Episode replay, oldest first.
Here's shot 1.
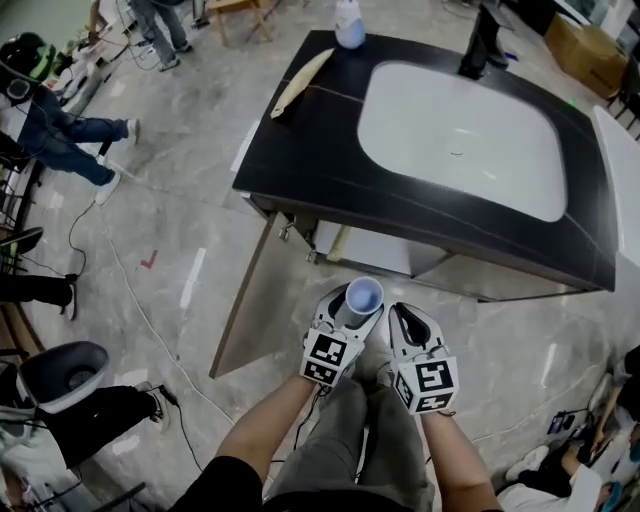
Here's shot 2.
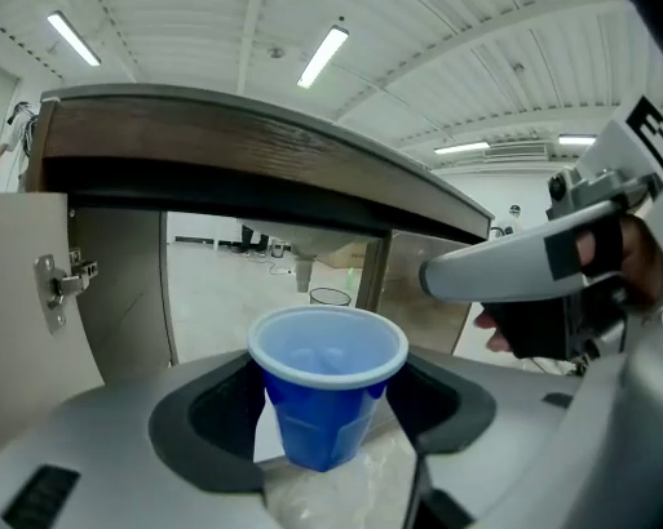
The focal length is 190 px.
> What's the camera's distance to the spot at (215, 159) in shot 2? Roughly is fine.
13 centimeters
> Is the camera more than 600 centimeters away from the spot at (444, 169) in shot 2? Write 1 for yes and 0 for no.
0
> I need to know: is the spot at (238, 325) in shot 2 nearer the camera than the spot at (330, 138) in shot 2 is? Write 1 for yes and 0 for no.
0
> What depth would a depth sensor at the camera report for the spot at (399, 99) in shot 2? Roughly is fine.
229 centimeters
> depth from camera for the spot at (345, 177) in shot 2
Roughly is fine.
19 centimeters
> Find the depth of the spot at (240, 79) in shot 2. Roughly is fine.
206 centimeters
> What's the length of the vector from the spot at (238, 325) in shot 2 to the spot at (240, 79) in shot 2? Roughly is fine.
344 centimeters
